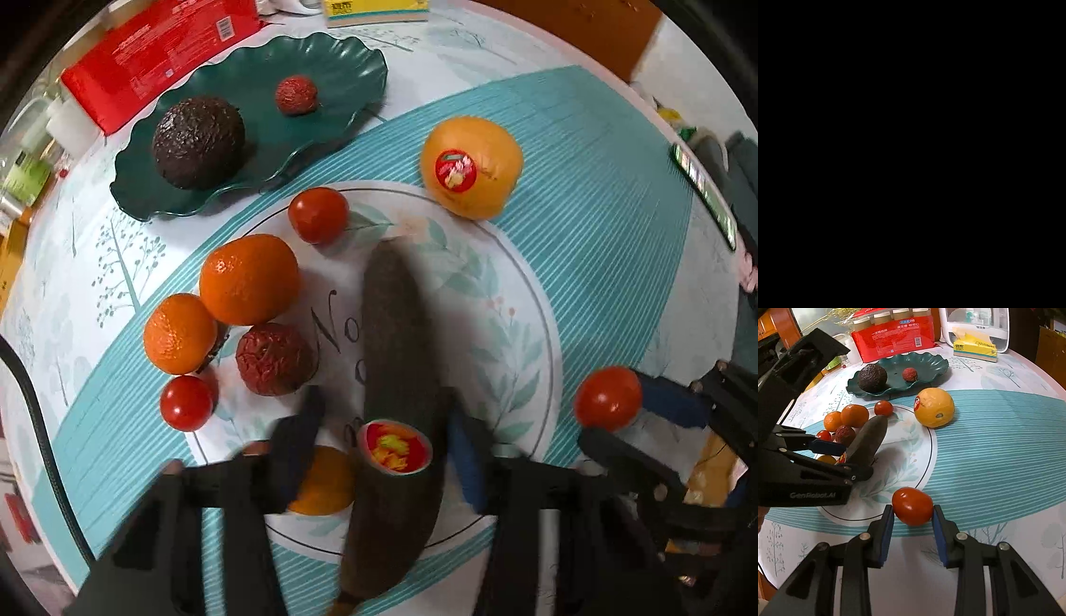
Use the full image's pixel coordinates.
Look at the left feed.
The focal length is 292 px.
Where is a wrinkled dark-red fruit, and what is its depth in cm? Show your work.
Location: (273, 359)
Endpoints: (265, 323), (285, 394)
Size in the image = sqrt((285 - 265)**2 + (394 - 323)**2) = 74 px
Real size ~ 3.0 cm
Distance from the camera = focal length * real size / size in the image = 292 * 3.0 / 74 = 11.8 cm
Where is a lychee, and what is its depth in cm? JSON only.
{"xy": [296, 95], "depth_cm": 14.4}
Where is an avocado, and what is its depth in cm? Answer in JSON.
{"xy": [199, 142], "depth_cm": 11.4}
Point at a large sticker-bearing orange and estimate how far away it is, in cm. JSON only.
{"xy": [472, 167], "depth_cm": 10.9}
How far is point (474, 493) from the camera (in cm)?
7.3
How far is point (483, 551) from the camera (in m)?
0.106
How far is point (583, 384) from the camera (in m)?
0.101
